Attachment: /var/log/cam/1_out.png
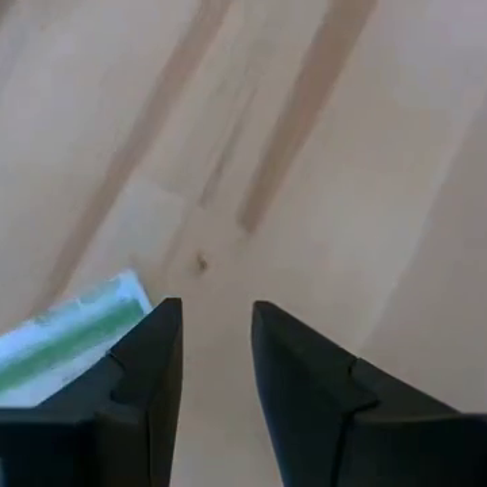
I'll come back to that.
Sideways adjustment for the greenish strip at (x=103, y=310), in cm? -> 3.3 to the left
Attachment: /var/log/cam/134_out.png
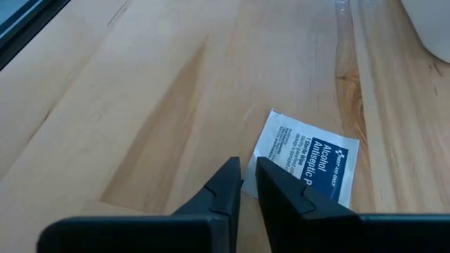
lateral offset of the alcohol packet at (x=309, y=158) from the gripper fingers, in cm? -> 2.4 to the right
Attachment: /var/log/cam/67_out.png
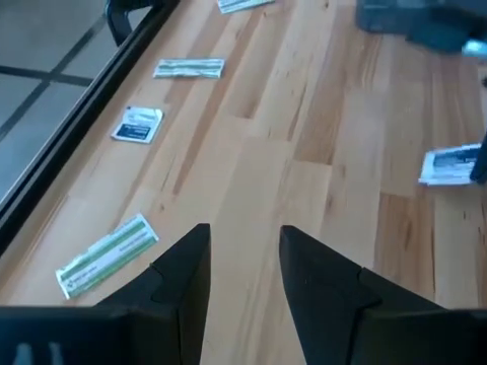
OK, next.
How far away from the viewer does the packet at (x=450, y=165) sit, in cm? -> 28.4
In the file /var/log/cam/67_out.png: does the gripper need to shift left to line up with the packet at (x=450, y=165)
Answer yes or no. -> No
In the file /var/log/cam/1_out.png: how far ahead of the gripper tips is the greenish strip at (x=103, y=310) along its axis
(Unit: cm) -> 1.5
